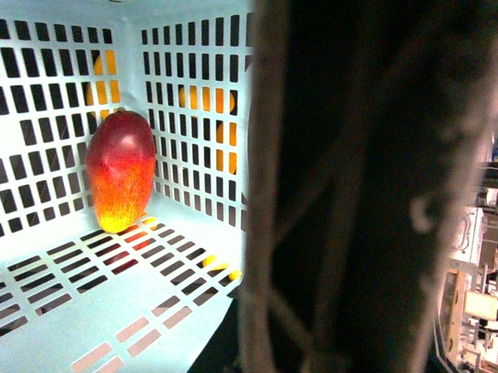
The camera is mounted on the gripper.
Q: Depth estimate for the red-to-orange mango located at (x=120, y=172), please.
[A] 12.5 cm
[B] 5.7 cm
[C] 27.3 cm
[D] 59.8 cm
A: C
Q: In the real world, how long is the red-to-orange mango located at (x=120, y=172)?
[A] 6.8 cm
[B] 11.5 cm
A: B
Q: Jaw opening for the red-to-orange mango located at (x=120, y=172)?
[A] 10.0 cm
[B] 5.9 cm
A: B
